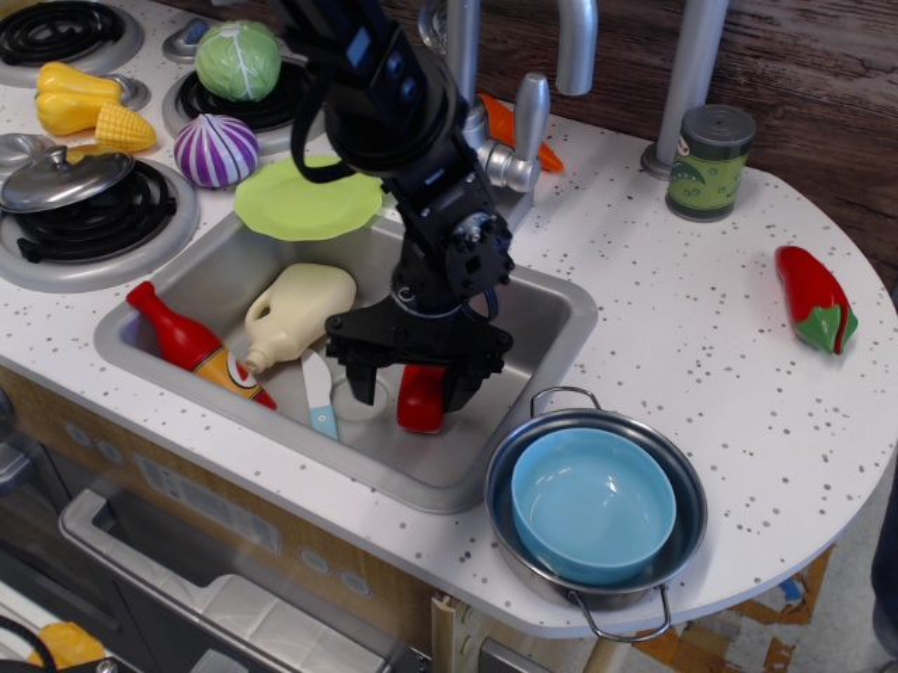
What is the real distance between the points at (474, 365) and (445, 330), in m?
0.041
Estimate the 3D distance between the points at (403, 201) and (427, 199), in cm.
1.1
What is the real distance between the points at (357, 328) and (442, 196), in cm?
14.0
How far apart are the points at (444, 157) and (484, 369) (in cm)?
17.1
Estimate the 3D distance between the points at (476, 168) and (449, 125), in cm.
4.5
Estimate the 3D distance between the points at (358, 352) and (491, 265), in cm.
10.7
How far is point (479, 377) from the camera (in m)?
0.476
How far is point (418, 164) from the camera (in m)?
0.321
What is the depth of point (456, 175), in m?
0.333
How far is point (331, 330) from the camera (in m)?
0.456
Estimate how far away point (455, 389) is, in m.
0.507
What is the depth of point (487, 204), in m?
0.363
